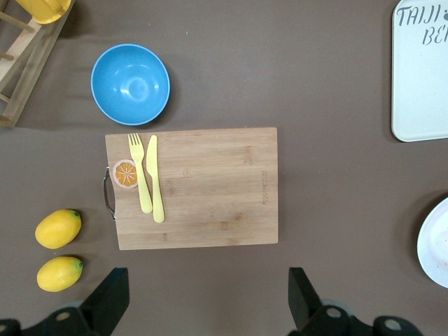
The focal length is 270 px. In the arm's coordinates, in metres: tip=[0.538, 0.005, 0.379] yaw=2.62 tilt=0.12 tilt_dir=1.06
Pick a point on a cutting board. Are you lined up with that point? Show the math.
Cutting board: pixel (218, 174)
Where the gripper would land: (220, 163)
Error right in the image ≈ -0.005 m
Error up in the image ≈ -0.022 m
Image right, in the arm's axes = (cos(yaw), sin(yaw)) = (cos(2.62), sin(2.62)) = (-0.867, 0.498)
Image up, in the arm's axes = (-sin(yaw), cos(yaw)) = (-0.498, -0.867)
Move = error right × image right + error up × image up = -0.005 × (-0.867, 0.498) + (-0.022) × (-0.498, -0.867) = (0.015, 0.017) m
Goal = tip + move = (0.538, 0.005) + (0.015, 0.017) = (0.553, 0.022) m
Distance to move = √(0.015² + 0.017²) = 0.023 m
Lined up (within 0.02 m)? 0.023 ≥ 0.02, so no
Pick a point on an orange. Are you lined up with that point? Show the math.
Orange: pixel (123, 171)
Where the gripper would land: (220, 163)
Error right in the image ≈ -0.188 m
Error up in the image ≈ -0.011 m
Image right, in the arm's axes = (cos(yaw), sin(yaw)) = (cos(2.62), sin(2.62)) = (-0.867, 0.498)
Image up, in the arm's axes = (-sin(yaw), cos(yaw)) = (-0.498, -0.867)
Move = error right × image right + error up × image up = -0.188 × (-0.867, 0.498) + (-0.011) × (-0.498, -0.867) = (0.168, -0.084) m
Goal = tip + move = (0.538, 0.005) + (0.168, -0.084) = (0.706, -0.079) m
Distance to move = √(0.168² + (-0.084)²) = 0.188 m
Lined up (within 0.02 m)? 0.188 ≥ 0.02, so no
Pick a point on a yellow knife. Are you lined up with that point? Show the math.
Yellow knife: pixel (151, 154)
Where the gripper would land: (220, 163)
Error right in the image ≈ -0.131 m
Error up in the image ≈ 0.022 m
Image right, in the arm's axes = (cos(yaw), sin(yaw)) = (cos(2.62), sin(2.62)) = (-0.867, 0.498)
Image up, in the arm's axes = (-sin(yaw), cos(yaw)) = (-0.498, -0.867)
Move = error right × image right + error up × image up = -0.131 × (-0.867, 0.498) + 0.022 × (-0.498, -0.867) = (0.103, -0.084) m
Goal = tip + move = (0.538, 0.005) + (0.103, -0.084) = (0.641, -0.079) m
Distance to move = √(0.103² + (-0.084)²) = 0.133 m
Lined up (within 0.02 m)? 0.133 ≥ 0.02, so no
